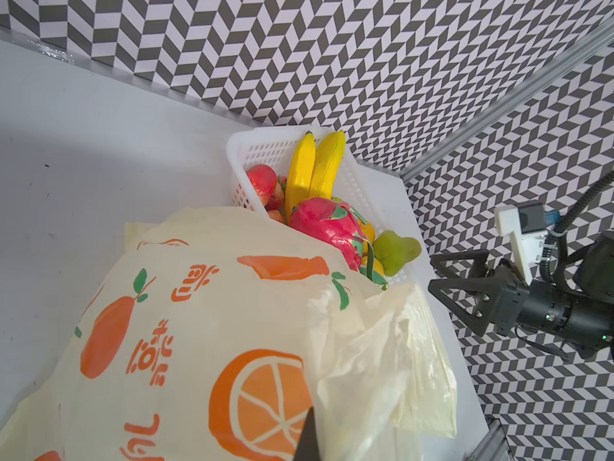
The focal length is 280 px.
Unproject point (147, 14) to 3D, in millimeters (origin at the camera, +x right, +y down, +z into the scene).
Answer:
(-207, -261, 407)

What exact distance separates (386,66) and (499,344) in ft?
2.302

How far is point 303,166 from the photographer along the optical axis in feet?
1.493

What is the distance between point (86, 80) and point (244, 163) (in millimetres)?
225

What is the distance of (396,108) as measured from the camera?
2.205ft

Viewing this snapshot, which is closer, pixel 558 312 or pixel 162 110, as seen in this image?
pixel 558 312

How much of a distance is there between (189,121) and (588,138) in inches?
32.30

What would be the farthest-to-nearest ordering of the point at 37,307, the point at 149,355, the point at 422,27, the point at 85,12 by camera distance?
1. the point at 422,27
2. the point at 85,12
3. the point at 37,307
4. the point at 149,355

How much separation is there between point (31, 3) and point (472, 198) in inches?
35.80

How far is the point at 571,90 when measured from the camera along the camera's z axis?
2.137 feet

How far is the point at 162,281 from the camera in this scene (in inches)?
6.66

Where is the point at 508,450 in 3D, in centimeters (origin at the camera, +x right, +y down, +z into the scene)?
(52.9, 54.1, 67.1)

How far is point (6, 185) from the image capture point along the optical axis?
303mm

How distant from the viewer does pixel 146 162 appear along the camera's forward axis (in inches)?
15.96

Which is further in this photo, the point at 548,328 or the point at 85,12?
the point at 85,12

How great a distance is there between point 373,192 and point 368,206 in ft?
0.756

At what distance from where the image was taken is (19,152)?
32.3 cm

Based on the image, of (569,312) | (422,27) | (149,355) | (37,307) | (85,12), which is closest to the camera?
(149,355)

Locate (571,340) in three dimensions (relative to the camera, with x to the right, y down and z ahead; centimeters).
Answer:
(31.5, 12.2, 31.4)

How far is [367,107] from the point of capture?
0.647 m

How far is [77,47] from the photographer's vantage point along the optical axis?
41.8 cm

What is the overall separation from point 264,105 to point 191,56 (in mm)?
148

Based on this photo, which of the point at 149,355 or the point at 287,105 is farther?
the point at 287,105
